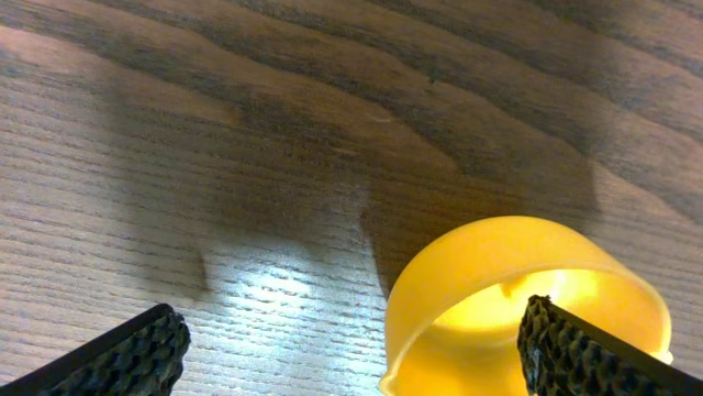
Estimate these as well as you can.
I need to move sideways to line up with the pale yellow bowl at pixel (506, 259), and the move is 3 centimetres right.
